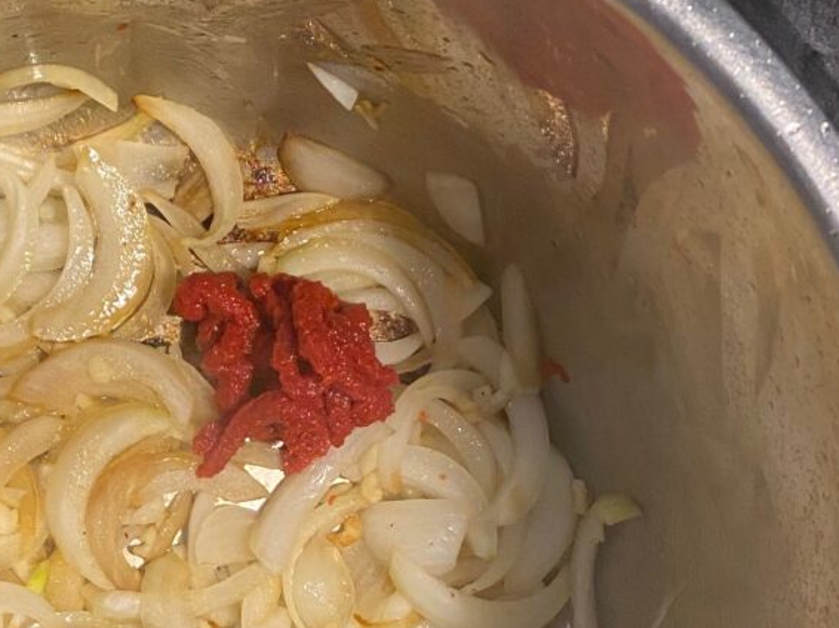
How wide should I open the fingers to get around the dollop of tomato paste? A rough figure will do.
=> Approximately 50 mm.
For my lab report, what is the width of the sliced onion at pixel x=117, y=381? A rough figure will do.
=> Something like 14 mm.
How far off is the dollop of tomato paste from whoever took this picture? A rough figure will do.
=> It's 443 mm away.
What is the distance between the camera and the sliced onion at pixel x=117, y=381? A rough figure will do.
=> The depth is 458 mm.
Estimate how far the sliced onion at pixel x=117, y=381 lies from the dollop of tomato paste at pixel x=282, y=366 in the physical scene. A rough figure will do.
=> About 40 mm apart.
